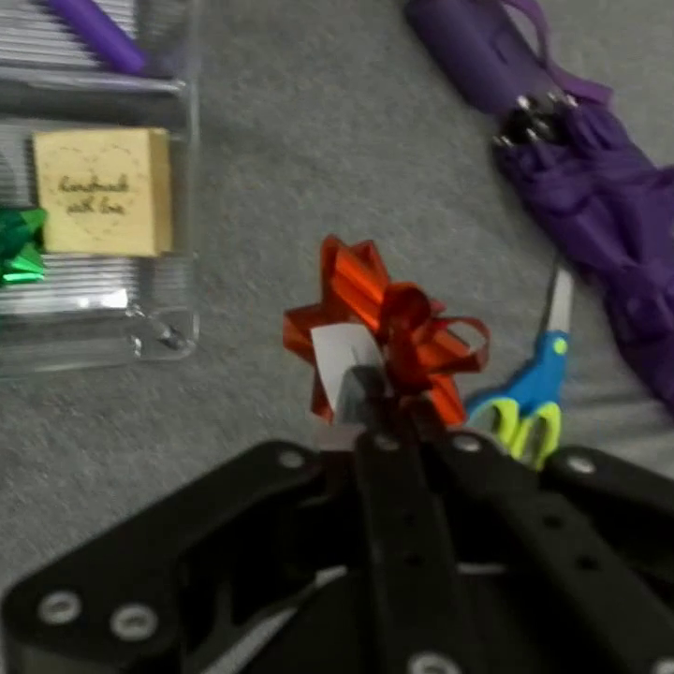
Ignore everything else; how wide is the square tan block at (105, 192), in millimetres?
57 millimetres wide.
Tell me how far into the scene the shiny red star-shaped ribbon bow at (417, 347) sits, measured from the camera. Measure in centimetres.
Roughly 15.3 centimetres from the viewpoint.
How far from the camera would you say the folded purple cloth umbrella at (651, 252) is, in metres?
0.427 metres.
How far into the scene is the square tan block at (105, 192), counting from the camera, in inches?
About 11.0 inches from the camera.
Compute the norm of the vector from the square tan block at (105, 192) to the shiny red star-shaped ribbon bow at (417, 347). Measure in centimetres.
It's about 17.2 centimetres.
